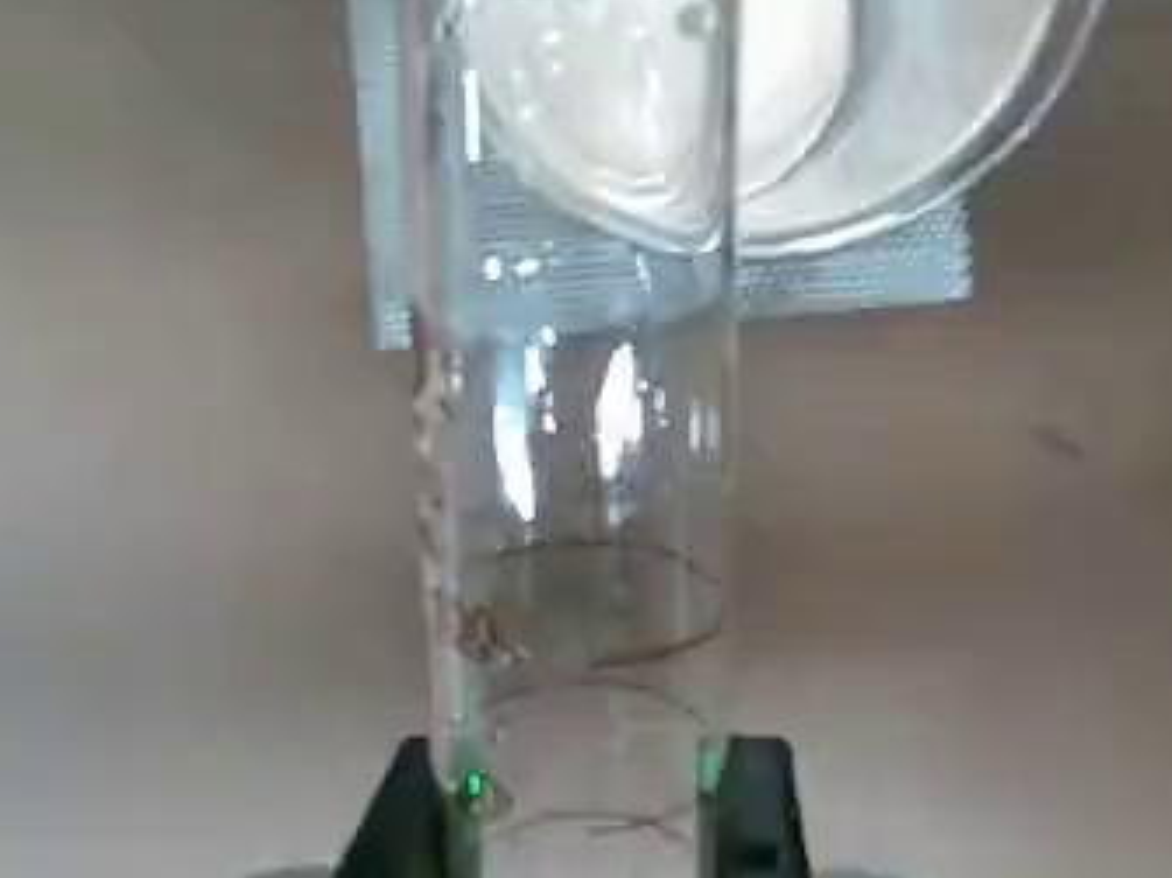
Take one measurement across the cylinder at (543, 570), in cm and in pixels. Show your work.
Physical size ≈ 2.9 cm
Edges: (421, 570), (725, 570)
Apparent size = 725 - 421 = 304 px
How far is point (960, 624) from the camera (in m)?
0.44
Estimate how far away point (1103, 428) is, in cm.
43.4
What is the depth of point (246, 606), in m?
0.42
